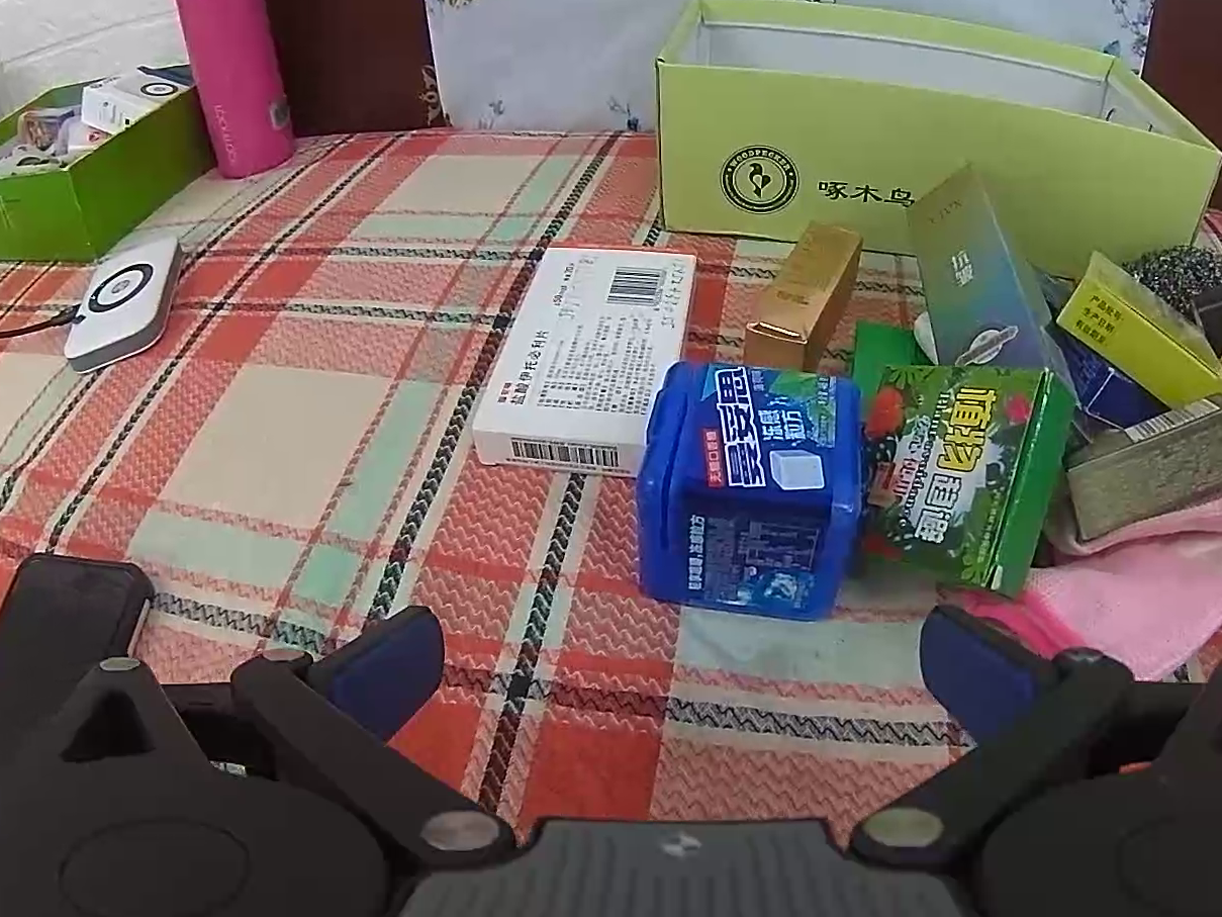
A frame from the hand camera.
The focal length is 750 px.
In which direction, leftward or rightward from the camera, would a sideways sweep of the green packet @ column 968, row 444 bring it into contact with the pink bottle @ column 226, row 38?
leftward
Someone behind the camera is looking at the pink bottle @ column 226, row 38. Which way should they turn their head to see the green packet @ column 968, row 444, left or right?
right
